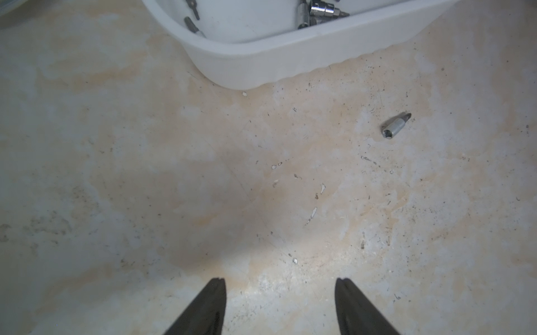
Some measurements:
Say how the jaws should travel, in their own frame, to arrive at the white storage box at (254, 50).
Left: 0.9 cm, up: 9.7 cm, forward: 4.9 cm
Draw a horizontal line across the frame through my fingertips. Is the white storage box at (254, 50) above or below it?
Above
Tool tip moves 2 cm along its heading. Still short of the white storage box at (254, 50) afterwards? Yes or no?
Yes
